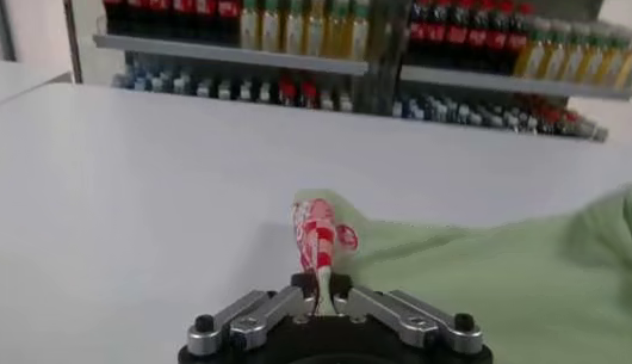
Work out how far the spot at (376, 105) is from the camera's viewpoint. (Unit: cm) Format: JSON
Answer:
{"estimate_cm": 129.5}
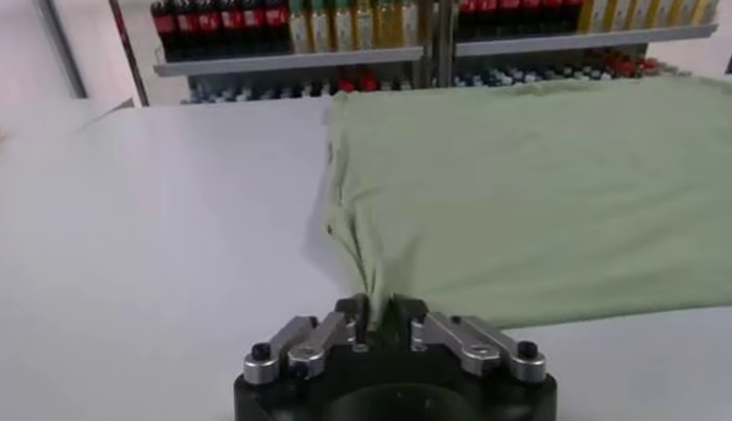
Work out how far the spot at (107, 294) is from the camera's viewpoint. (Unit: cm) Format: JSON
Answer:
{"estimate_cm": 25.9}
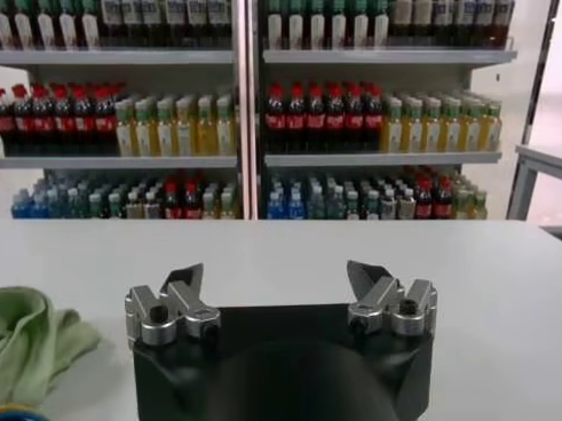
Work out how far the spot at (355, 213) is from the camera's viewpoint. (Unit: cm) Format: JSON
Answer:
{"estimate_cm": 145.3}
